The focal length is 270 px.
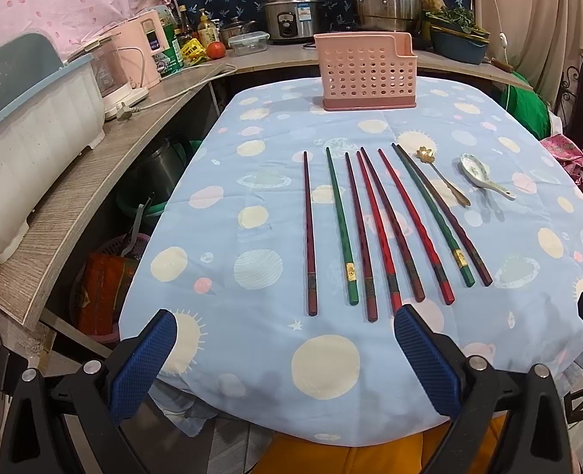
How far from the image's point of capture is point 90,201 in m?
0.266

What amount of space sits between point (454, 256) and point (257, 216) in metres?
0.216

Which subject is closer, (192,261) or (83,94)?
(192,261)

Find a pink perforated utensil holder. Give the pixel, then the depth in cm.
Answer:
(365, 73), 39.5 cm

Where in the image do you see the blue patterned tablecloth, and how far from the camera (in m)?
(261, 209), 0.308 m

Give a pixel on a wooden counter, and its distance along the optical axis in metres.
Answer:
(79,205), 0.265 metres

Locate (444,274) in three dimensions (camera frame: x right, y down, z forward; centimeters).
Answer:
(14.0, 3.4, 21.4)

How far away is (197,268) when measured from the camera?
266 mm

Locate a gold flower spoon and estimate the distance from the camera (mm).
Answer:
[443,177], 302 mm

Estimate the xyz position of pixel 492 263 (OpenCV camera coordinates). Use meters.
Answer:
(0.205, 0.028, 0.214)

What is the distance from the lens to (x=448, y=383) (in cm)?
6.3

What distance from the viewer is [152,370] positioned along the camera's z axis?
0.082m

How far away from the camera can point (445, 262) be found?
22.7 centimetres

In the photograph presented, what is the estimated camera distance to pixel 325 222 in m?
0.282

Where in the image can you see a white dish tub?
(18,166)

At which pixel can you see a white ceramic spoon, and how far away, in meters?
(482, 175), 0.290 meters

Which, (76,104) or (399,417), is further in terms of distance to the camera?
(76,104)

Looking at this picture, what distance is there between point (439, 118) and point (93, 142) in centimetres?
65.7

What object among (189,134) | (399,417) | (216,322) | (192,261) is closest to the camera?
(399,417)

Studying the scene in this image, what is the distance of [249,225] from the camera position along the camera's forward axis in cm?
29.4

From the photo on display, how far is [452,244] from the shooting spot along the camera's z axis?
0.762 ft

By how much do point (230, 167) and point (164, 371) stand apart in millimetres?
288

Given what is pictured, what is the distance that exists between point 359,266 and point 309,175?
0.149 meters
